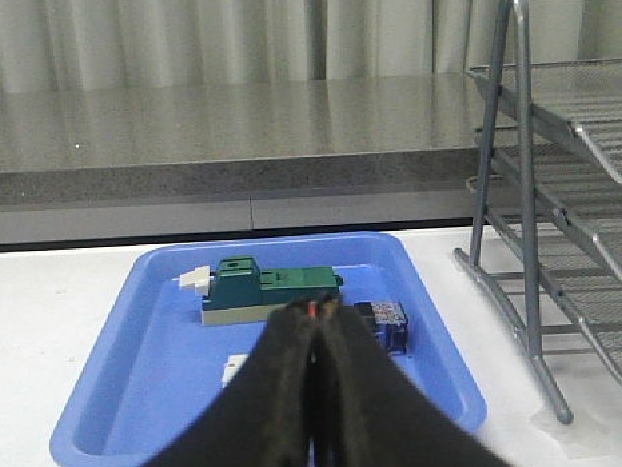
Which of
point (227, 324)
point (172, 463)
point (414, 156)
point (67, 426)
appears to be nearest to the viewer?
point (172, 463)

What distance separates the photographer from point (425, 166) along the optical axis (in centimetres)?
73.8

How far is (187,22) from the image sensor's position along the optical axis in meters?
1.223

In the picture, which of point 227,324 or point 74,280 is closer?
point 227,324

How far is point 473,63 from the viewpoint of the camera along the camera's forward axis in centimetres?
126.0

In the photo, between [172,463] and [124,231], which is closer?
[172,463]

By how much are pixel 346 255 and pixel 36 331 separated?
0.298m

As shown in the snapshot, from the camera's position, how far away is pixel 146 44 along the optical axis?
123.4 cm

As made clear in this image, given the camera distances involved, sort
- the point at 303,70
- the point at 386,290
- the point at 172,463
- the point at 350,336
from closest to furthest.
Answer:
the point at 172,463 → the point at 350,336 → the point at 386,290 → the point at 303,70

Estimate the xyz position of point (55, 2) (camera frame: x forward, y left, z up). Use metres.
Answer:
(1.228, 0.484, 0.439)

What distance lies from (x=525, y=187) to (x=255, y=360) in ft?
1.307

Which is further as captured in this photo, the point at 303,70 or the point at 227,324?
the point at 303,70

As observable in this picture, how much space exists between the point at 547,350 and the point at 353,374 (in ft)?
1.529

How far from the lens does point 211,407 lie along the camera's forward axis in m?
0.084

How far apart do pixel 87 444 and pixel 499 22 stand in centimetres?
41.2

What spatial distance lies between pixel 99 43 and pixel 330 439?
1.275 metres

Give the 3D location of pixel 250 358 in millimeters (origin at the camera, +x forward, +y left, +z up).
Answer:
(99, 9, -18)

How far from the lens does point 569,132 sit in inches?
15.87

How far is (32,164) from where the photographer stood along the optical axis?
75.6 centimetres

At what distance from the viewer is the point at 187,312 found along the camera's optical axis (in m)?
0.595

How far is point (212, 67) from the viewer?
1.258 metres

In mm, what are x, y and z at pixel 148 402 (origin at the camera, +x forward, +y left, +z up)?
(475, 115, -120)
